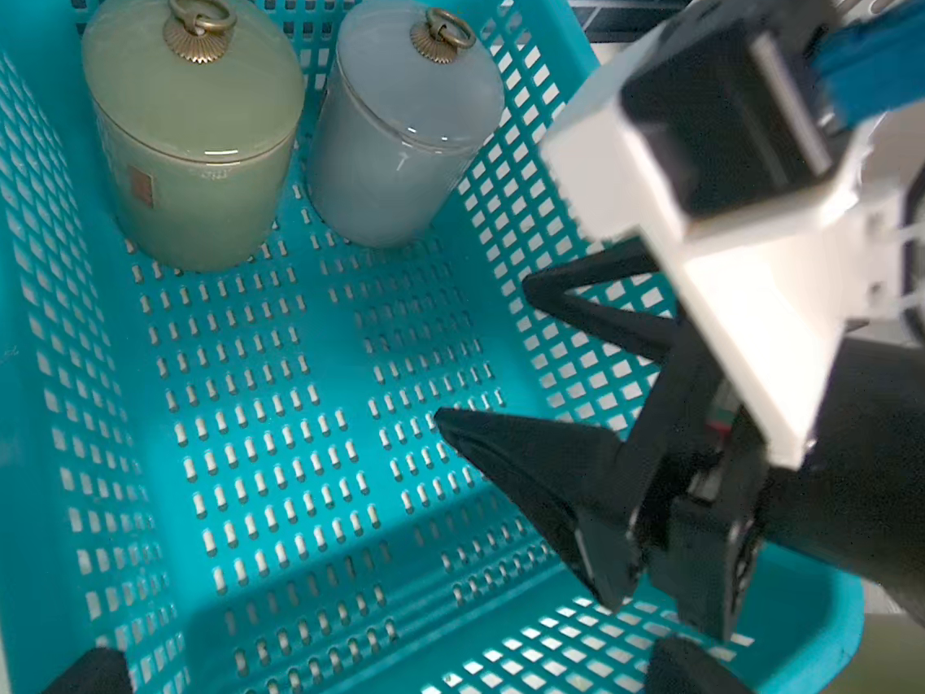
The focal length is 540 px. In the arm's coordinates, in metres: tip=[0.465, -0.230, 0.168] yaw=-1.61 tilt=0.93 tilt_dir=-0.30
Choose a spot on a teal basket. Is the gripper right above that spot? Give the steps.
Teal basket: pixel (239, 518)
Going straight down, the gripper lands at: (265, 619)
Offset right in the image ≈ -0.014 m
Offset up in the image ≈ 0.037 m
Image right, in the arm's axes = (cos(yaw), sin(yaw)) = (cos(-1.61), sin(-1.61)) = (-0.039, -0.999)
Image up, in the arm's axes = (-sin(yaw), cos(yaw)) = (0.999, -0.039)
Move = offset right × image right + offset up × image up = -0.014 × (-0.039, -0.999) + 0.037 × (0.999, -0.039) = (0.038, 0.013) m
Goal = tip + move = (0.465, -0.230) + (0.038, 0.013) = (0.503, -0.217) m
Distance to move = √(0.038² + 0.013²) = 0.040 m
Lined up (within 0.02 m)? 0.040 ≥ 0.02, so no
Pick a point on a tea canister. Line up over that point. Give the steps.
Tea canister: pixel (190, 60)
Going straight down, the gripper lands at: (265, 619)
Offset right in the image ≈ -0.056 m
Offset up in the image ≈ 0.176 m
Image right, in the arm's axes = (cos(yaw), sin(yaw)) = (cos(-1.61), sin(-1.61)) = (-0.039, -0.999)
Image up, in the arm's axes = (-sin(yaw), cos(yaw)) = (0.999, -0.039)
Move = offset right × image right + offset up × image up = -0.056 × (-0.039, -0.999) + 0.176 × (0.999, -0.039) = (0.178, 0.049) m
Goal = tip + move = (0.465, -0.230) + (0.178, 0.049) = (0.643, -0.181) m
Distance to move = √(0.178² + 0.049²) = 0.185 m
Already lined up (within 0.02 m)? 0.185 ≥ 0.02, so no
